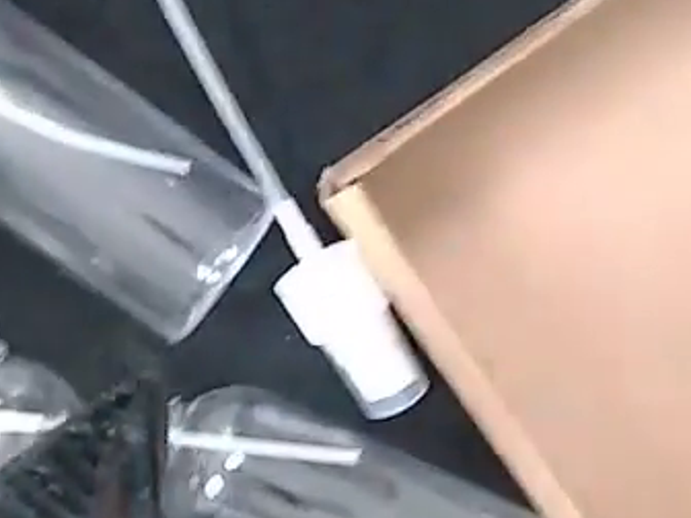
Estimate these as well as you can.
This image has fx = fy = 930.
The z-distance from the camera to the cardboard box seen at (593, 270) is 9.3 in.
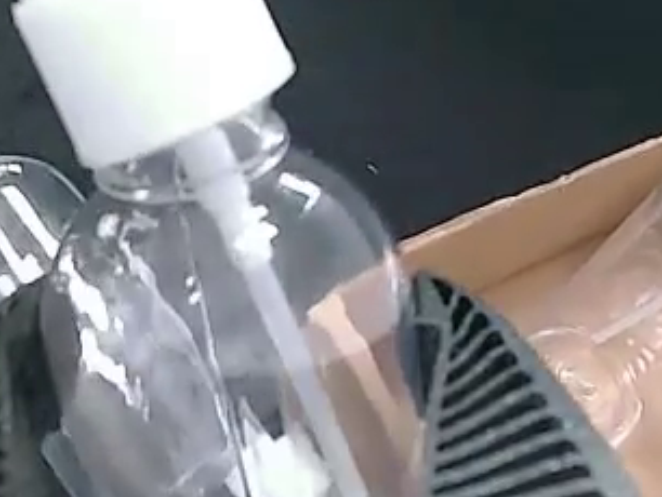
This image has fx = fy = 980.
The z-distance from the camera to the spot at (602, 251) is 11.3 in.
